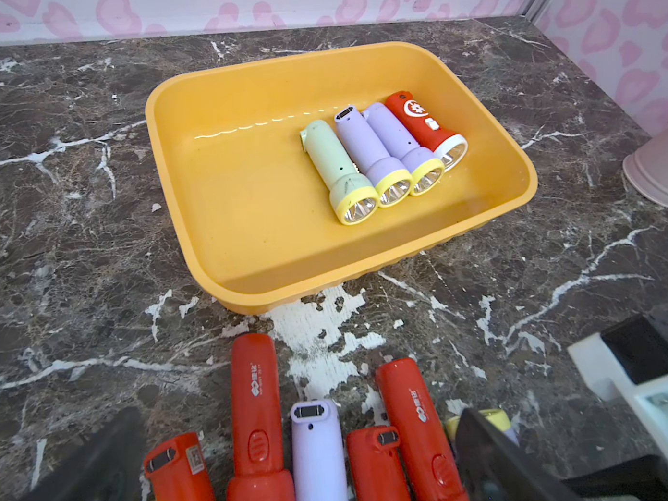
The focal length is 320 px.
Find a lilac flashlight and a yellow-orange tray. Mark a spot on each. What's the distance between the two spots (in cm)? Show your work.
Lilac flashlight: at (383, 168), depth ≈ 33.9 cm
Yellow-orange tray: at (268, 247), depth ≈ 32.7 cm
Offset across the image ≈ 14.2 cm
Depth offset = 33.9 - 32.7 = 1.2 cm
Distance = √(offset across the image² + depth offset²) = √(14.2² + 1.2²) = 14.3 cm
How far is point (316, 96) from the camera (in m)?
0.410
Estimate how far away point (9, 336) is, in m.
0.262
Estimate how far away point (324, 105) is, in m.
0.422
